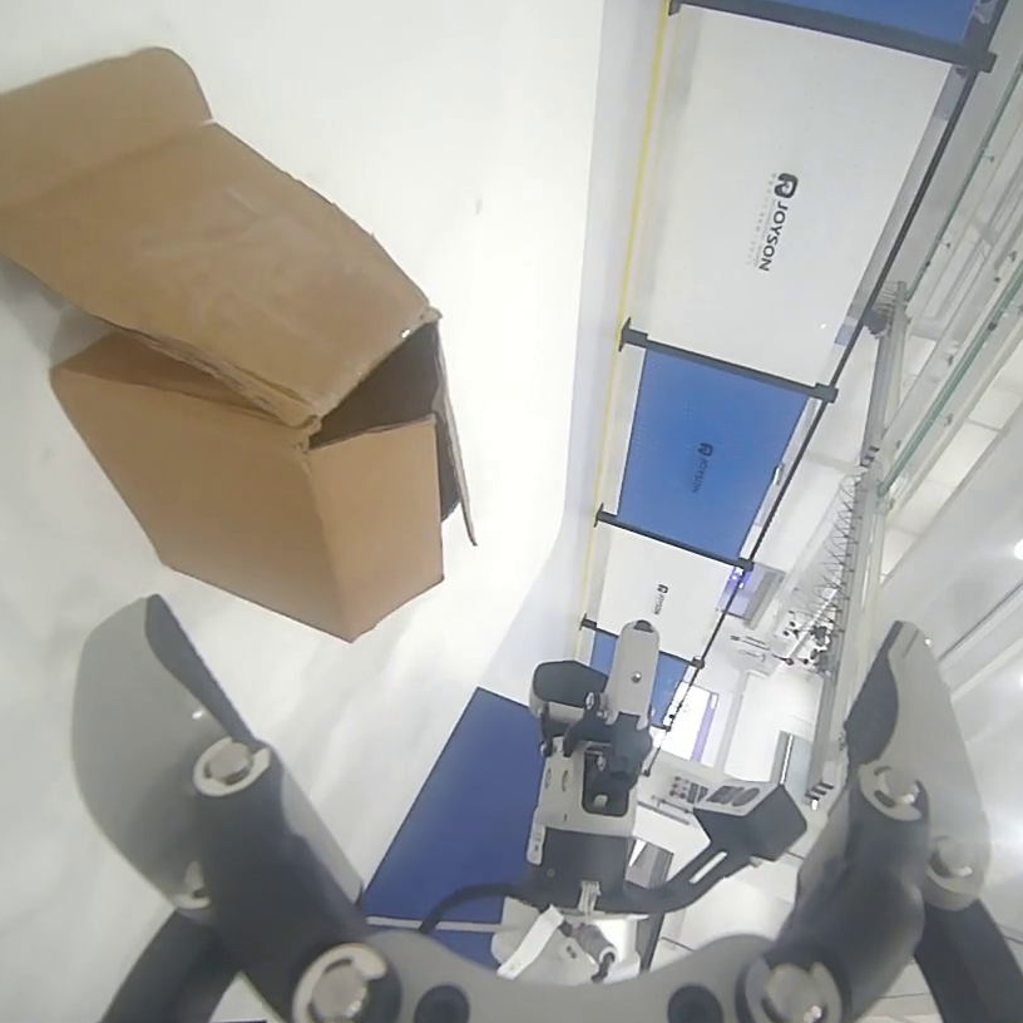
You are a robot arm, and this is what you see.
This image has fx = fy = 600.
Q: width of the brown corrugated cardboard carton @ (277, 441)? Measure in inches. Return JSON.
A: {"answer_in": 4}
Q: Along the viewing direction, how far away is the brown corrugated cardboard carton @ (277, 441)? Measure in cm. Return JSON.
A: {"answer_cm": 15}
